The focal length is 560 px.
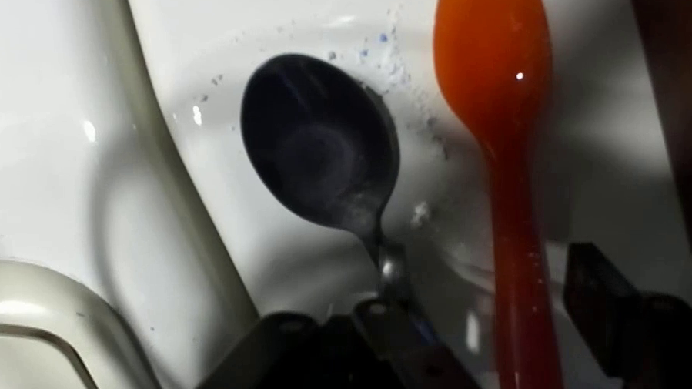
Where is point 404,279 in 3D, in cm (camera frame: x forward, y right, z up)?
(15.3, 1.6, -2.3)

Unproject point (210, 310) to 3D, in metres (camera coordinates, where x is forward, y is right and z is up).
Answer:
(0.175, -0.041, -0.035)

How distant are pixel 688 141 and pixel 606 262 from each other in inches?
1.74

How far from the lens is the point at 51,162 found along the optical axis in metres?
0.168

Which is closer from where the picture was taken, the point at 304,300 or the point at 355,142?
the point at 355,142

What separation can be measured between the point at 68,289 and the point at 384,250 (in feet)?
0.306

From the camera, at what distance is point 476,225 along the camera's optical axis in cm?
17.2

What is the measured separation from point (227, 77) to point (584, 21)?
104mm

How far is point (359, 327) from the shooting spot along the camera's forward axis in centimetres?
11.9

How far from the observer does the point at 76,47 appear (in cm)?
16.9

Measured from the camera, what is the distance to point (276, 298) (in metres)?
0.178

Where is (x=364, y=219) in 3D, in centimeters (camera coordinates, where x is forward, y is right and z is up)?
(16.7, 0.6, -0.8)

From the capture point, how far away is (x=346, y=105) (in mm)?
152

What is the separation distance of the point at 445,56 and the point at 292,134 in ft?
0.153

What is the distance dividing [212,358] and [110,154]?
0.224 feet

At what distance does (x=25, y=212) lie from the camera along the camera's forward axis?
170 millimetres

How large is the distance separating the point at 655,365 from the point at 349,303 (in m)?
0.100

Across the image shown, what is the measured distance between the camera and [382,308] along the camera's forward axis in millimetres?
124

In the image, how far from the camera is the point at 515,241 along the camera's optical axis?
0.169m
